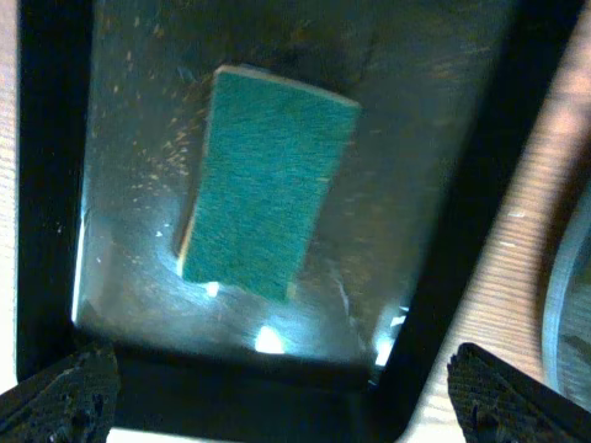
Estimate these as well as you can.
| required lateral move for the smaller rectangular black tray @ (x=466, y=185) | Right. |
| the green sponge @ (x=265, y=182) target offset from the fingertips | Left by 0.007 metres, up by 0.017 metres, forward by 0.079 metres. |
| the smaller rectangular black tray @ (x=466, y=185) up/down from approach axis (gripper frame) | Up by 0.007 metres. |
